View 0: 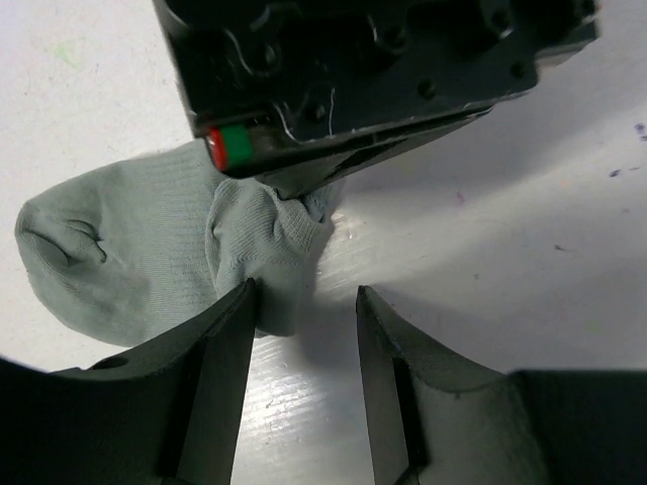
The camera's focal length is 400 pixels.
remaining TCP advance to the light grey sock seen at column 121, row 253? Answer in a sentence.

The fingertips would draw even with the light grey sock seen at column 121, row 253 after a forward move of 22 millimeters.

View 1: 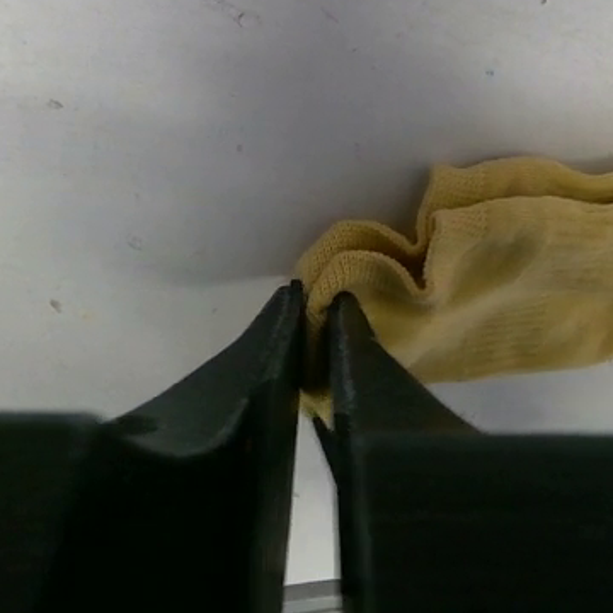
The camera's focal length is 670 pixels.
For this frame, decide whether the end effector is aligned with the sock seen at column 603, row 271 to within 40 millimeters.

nope

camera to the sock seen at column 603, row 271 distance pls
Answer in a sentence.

The sock seen at column 603, row 271 is at a depth of 170 millimeters.

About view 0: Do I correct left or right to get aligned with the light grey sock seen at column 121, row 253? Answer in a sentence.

Relative to the gripper, the light grey sock seen at column 121, row 253 is on the left.

